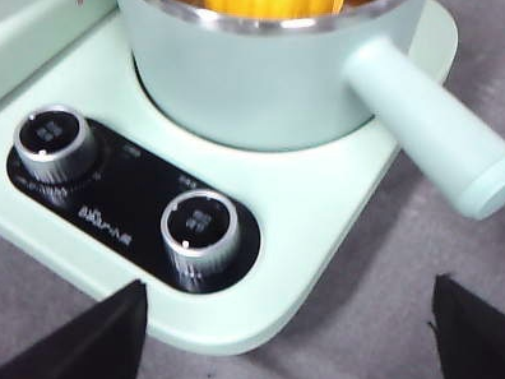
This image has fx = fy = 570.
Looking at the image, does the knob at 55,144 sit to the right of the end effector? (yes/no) no
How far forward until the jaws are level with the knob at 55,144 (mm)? 145 mm
